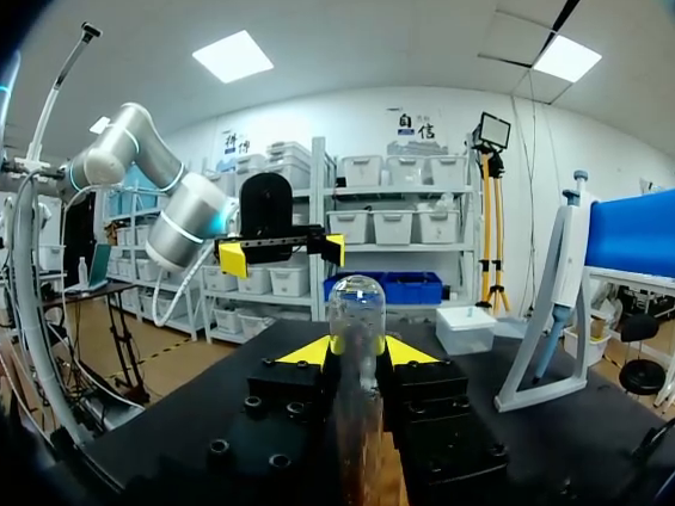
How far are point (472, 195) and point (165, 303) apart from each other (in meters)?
3.196

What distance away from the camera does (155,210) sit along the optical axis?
7.597ft

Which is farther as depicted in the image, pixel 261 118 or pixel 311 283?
pixel 261 118

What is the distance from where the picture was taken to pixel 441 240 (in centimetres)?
163.8

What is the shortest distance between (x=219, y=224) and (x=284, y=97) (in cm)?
273.9

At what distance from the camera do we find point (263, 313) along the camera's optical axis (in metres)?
2.191

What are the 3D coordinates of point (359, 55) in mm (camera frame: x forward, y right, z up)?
(1757, 150, 1784)

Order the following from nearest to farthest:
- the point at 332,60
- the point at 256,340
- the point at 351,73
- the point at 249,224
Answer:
the point at 249,224, the point at 256,340, the point at 332,60, the point at 351,73

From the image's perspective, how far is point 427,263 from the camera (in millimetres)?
2194

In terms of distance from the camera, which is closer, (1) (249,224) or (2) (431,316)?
(1) (249,224)

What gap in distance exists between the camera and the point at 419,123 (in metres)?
2.174

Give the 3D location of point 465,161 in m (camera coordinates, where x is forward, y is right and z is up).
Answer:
(1.604, 0.936, 0.680)

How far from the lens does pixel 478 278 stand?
62.92 inches

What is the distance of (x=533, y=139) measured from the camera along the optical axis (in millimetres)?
1887

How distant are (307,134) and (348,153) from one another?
0.511 m

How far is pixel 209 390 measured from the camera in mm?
319

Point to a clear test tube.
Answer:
(355, 328)

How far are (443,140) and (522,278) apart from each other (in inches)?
62.32
